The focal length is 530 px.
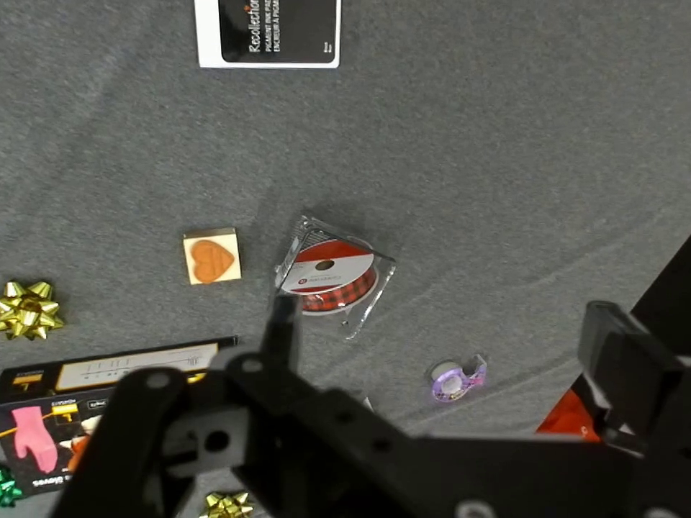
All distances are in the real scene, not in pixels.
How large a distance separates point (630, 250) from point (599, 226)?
73 millimetres

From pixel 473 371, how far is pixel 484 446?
658 mm

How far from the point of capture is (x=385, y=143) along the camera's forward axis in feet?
1.779

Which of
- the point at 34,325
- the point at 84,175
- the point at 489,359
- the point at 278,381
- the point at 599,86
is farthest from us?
the point at 489,359

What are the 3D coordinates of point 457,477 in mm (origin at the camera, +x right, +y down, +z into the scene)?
(16, 31, 76)

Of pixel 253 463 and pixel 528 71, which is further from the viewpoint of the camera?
pixel 528 71

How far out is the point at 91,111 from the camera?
0.461 meters

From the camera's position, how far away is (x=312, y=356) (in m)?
0.645

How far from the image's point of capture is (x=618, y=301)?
0.732 m

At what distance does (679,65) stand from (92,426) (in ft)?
2.448

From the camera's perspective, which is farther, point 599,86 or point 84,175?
point 599,86

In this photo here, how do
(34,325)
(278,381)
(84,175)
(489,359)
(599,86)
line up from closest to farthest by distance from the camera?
1. (278,381)
2. (84,175)
3. (34,325)
4. (599,86)
5. (489,359)

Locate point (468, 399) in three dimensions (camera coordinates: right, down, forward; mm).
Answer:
(176, 200, 748)

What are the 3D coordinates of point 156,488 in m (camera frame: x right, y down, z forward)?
(-0.029, 0.035, 0.081)

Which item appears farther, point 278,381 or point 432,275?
point 432,275

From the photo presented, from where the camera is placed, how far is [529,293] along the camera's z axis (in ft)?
2.243

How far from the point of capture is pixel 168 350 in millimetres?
589

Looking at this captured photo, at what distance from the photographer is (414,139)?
548 millimetres

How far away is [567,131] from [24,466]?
69.4cm

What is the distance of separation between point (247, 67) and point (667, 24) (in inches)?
17.47

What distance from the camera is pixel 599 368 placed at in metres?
0.152

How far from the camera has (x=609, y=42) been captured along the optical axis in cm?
55.1

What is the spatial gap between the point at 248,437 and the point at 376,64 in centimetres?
45.2
